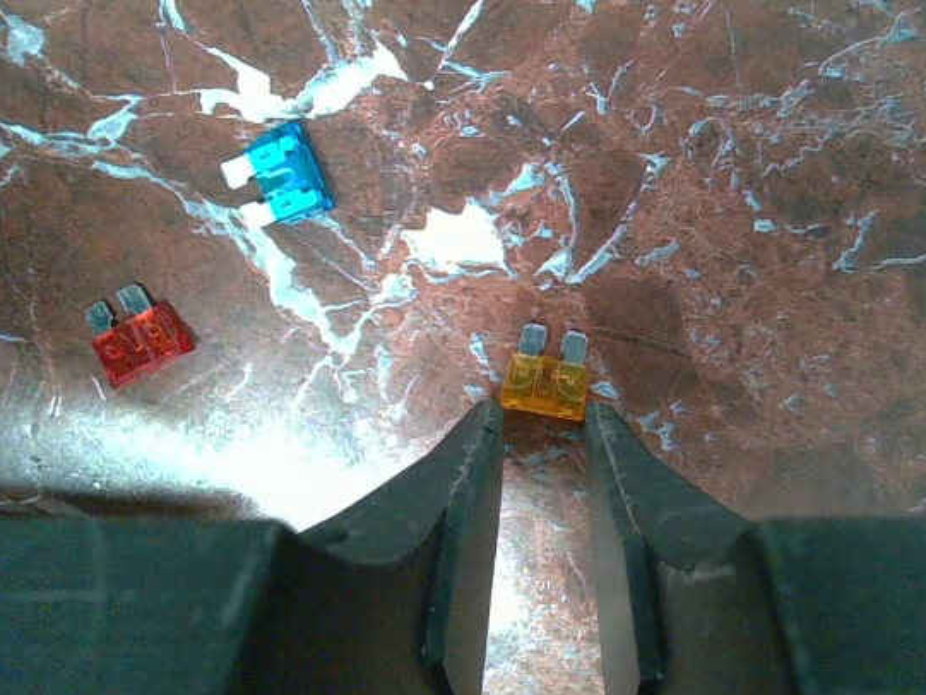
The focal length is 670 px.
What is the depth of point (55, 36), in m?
0.135
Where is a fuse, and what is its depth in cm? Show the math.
Location: (139, 344)
Endpoints: (97, 350), (175, 311)
Apparent size = √((175 - 97)² + (350 - 311)²) = 87 px
Actual size ≈ 2.0 cm
Distance from the camera = focal length · actual size / apparent size = 670 · 2.0 / 87 = 15.4 cm
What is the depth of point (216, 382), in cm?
15.0
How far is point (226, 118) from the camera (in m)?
0.138
